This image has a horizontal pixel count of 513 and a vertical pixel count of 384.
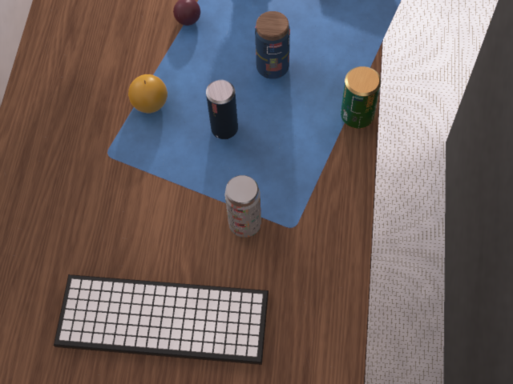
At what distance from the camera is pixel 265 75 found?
1.616 metres

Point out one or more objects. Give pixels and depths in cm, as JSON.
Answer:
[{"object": "can", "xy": [360, 97], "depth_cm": 146.9}, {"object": "keyboard", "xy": [163, 319], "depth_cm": 138.8}]

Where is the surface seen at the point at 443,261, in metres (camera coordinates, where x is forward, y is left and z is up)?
(2.255, -0.524, -0.194)

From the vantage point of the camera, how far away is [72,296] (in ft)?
4.628

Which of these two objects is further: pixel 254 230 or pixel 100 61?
pixel 100 61

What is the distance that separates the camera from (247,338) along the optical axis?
1370 mm

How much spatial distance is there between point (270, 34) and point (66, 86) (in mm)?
439

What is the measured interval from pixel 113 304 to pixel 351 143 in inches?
21.38

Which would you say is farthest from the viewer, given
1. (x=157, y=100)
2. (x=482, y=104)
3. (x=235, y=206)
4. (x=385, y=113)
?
(x=385, y=113)

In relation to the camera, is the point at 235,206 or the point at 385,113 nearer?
the point at 235,206

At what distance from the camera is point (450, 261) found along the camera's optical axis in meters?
2.156

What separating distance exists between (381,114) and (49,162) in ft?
4.024

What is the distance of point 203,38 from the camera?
5.506 feet

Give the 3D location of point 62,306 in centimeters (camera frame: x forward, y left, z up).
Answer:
(140.6, 33.8, -20.1)

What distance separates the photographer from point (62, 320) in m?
1.394

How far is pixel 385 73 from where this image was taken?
8.352ft

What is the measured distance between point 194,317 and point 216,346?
0.066 m

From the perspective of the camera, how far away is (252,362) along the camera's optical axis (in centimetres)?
135.5
